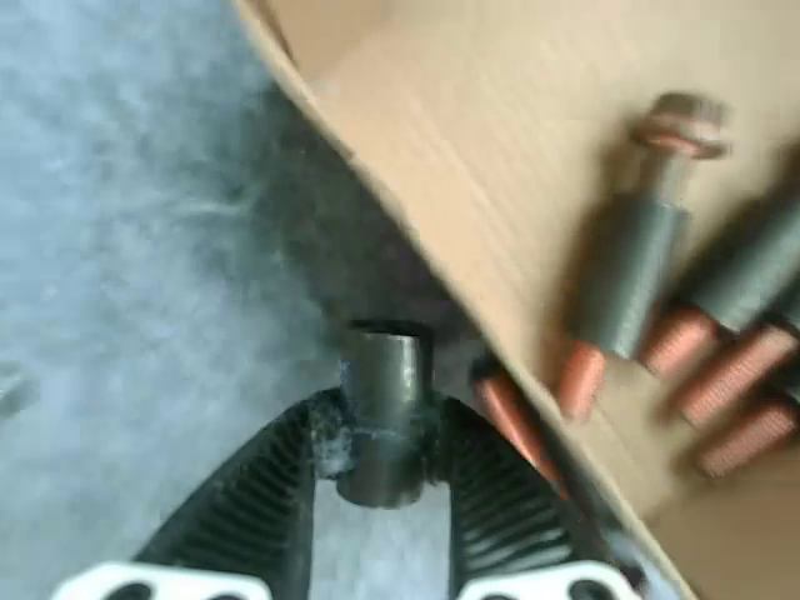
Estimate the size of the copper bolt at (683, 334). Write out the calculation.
Physical size ≈ 1.7 cm
Edges: (649, 369), (704, 314)
Size in pixels = sqrt((704 - 649)^2 + (369 - 314)^2) = 78 px
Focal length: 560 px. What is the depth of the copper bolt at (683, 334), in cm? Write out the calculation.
Depth = focal length * physical size / size in pixels = 560 * 1.7 / 78 = 12.2 cm
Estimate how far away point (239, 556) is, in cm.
7.9
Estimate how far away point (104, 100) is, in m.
0.120
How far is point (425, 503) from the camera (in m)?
0.142
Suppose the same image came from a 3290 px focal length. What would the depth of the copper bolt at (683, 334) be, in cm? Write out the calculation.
Depth = focal length * physical size / size in pixels = 3290 * 1.7 / 78 = 71.7 cm
